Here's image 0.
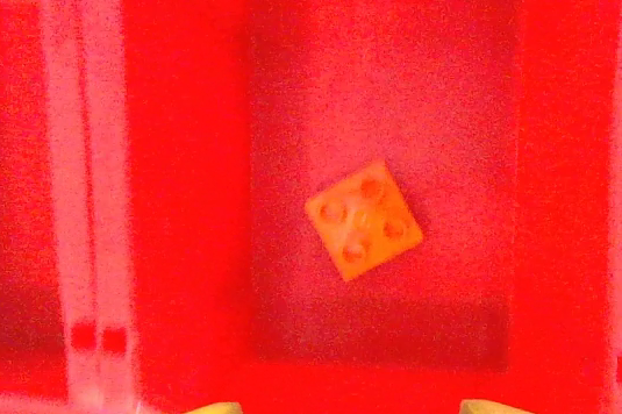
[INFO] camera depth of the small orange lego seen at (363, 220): 16 centimeters
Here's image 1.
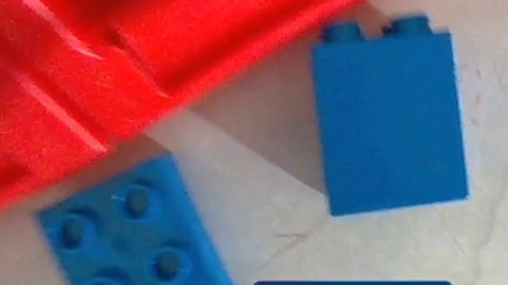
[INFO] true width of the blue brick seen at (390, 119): 3 centimeters
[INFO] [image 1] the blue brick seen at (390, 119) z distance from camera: 14 centimeters
